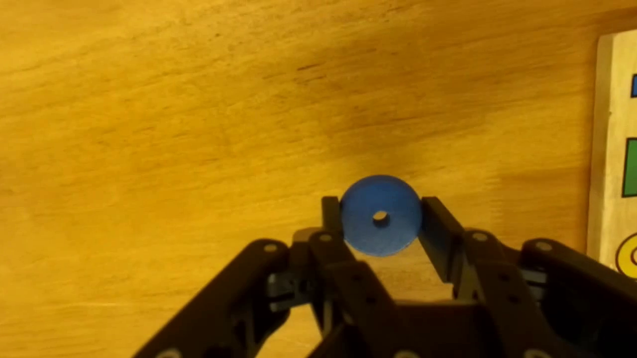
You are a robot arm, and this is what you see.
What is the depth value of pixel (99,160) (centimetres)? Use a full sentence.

The range from the camera to pixel (99,160) is 21.3 cm.

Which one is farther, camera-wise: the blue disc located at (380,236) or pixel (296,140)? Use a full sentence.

Of the blue disc located at (380,236) and pixel (296,140), the more remote from the camera is pixel (296,140).

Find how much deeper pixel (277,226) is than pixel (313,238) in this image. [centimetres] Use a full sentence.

Along the optical axis, pixel (277,226) lies beyond pixel (313,238) by 8.4 cm.

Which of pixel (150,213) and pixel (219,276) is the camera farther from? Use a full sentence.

Between pixel (150,213) and pixel (219,276), the object deeper in the scene is pixel (150,213).

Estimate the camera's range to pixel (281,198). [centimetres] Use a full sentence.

The photo places pixel (281,198) at a depth of 20.5 cm.

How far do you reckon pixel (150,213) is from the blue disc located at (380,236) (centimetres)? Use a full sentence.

The segment joining pixel (150,213) and the blue disc located at (380,236) has a length of 14.0 cm.

